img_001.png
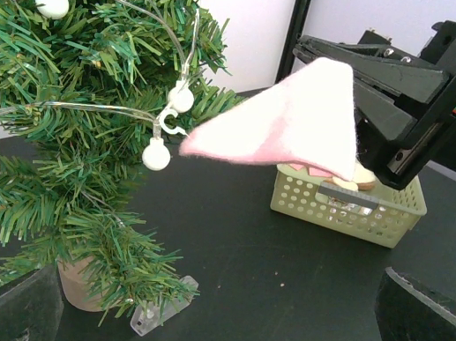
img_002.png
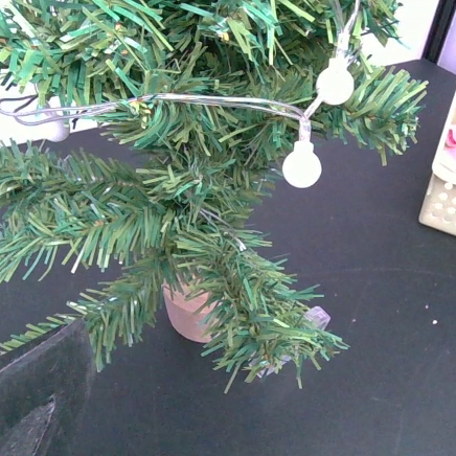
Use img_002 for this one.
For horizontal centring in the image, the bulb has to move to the left.
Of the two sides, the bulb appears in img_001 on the left.
